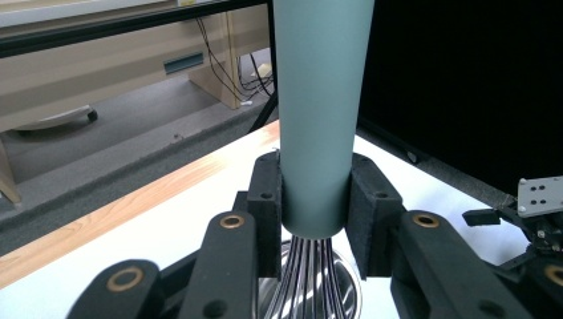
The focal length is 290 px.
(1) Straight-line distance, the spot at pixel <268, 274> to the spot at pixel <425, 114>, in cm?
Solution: That's roughly 89.7 centimetres.
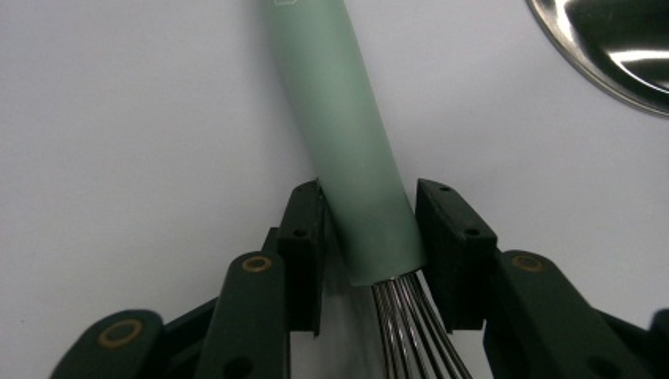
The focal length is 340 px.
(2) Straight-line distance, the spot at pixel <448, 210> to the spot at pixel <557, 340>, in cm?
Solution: That's roughly 3.4 centimetres.
